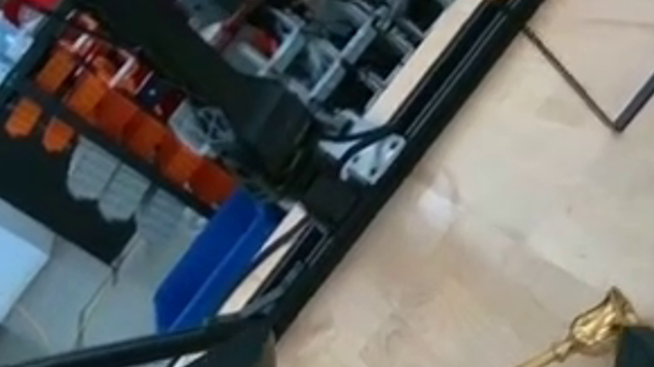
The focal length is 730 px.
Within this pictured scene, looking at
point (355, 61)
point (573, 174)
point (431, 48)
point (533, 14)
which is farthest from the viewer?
point (355, 61)

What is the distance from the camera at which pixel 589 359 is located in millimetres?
382

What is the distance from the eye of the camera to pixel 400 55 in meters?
2.354

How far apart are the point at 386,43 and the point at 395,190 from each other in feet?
5.643

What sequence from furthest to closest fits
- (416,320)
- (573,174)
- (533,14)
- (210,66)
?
(533,14) → (210,66) → (416,320) → (573,174)

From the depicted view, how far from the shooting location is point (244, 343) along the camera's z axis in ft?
0.316

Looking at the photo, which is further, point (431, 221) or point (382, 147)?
point (382, 147)

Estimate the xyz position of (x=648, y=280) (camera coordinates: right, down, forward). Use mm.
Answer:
(175, 53, 383)

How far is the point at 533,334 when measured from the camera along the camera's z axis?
428mm

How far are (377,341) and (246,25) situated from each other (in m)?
1.843

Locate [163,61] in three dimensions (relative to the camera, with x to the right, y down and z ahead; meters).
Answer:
(-0.125, -0.093, 0.578)

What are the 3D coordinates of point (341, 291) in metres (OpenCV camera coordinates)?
(0.014, 0.098, 0.653)

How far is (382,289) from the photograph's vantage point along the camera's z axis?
59.9cm

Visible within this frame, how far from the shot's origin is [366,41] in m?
2.290

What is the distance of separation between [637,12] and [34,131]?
7.861 ft

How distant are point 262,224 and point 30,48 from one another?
0.940 m

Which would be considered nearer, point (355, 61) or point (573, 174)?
point (573, 174)

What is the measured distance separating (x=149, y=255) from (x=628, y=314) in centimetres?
392.9

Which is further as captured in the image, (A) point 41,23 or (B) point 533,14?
(A) point 41,23

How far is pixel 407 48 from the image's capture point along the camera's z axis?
7.691 feet

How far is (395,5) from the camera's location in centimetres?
230.1

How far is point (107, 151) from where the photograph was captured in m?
2.613

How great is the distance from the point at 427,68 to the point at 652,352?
70.3 centimetres
